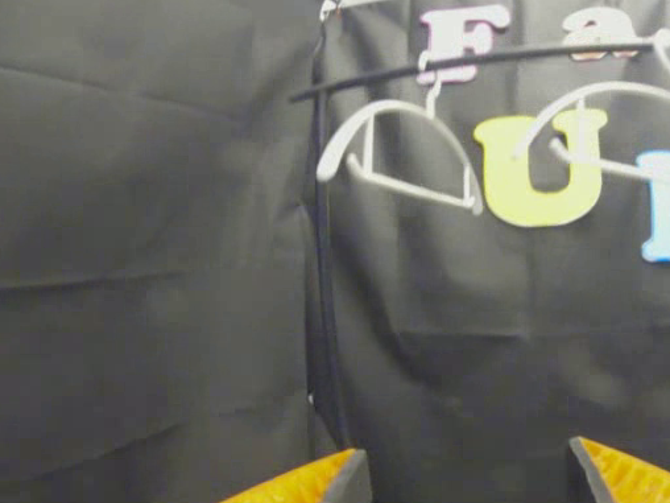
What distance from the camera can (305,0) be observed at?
1.272 m

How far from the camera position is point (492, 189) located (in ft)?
3.106

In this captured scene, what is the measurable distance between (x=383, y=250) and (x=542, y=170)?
45.6 centimetres

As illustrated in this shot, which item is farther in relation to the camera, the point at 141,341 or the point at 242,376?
the point at 242,376

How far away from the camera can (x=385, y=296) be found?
3.486 feet

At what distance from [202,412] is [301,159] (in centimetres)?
83.7

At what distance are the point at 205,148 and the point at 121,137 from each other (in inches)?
9.30

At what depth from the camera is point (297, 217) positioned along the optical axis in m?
1.217

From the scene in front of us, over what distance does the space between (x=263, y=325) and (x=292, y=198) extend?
1.340ft

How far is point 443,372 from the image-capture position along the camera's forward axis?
0.997m

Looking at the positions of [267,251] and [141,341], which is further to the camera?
[267,251]

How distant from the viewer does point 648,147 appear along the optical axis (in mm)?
771

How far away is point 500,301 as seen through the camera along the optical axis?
0.936 metres

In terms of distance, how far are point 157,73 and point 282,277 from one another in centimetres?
67.0

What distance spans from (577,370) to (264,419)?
2.642 feet

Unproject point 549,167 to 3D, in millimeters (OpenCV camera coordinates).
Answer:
(499, -232, 888)

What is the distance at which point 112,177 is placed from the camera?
75.2 centimetres

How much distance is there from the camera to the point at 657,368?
0.756 meters

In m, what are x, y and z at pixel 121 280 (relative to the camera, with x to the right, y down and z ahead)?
(-0.438, 0.066, 0.778)

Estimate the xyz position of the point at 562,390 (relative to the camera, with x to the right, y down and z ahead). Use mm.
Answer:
(527, 394, 863)

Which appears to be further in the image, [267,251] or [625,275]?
[267,251]
